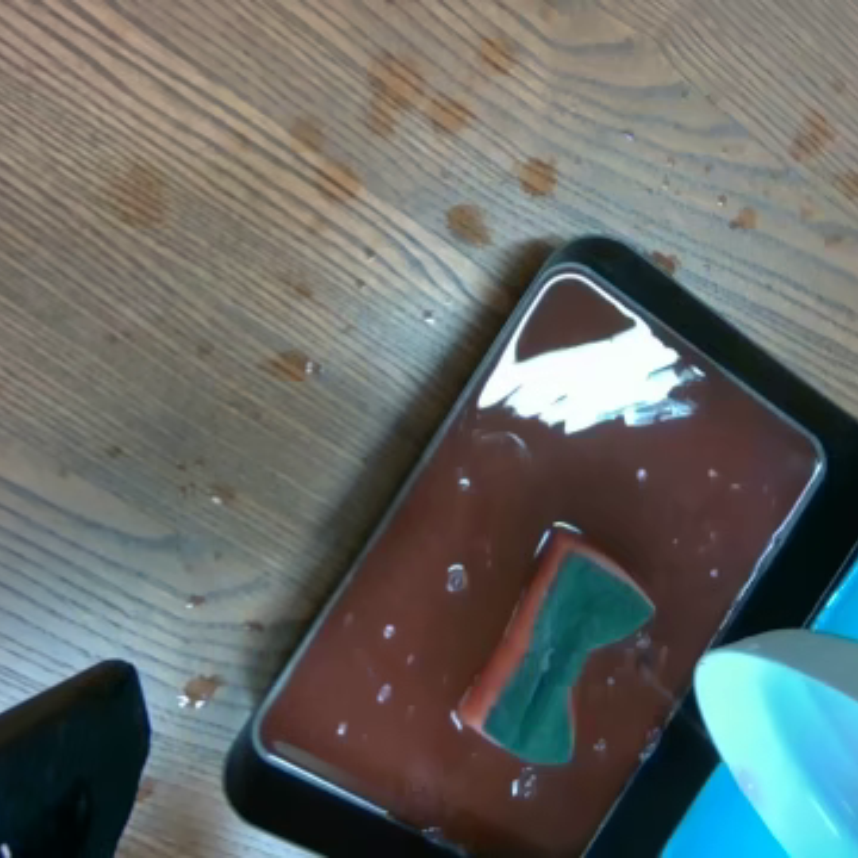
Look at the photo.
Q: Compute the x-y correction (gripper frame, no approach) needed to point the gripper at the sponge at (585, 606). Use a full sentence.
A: The in-plane displacement from the gripper axis to the sponge at (585, 606) amounts to 2.8 centimetres to the right and 15.0 centimetres down.
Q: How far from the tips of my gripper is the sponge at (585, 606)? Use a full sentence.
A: The straight-line distance between the gripper tips and the sponge at (585, 606) is 25.6 centimetres.
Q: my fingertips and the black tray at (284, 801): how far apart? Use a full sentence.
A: The gap between the jaw tips and the black tray at (284, 801) is about 27.6 centimetres.
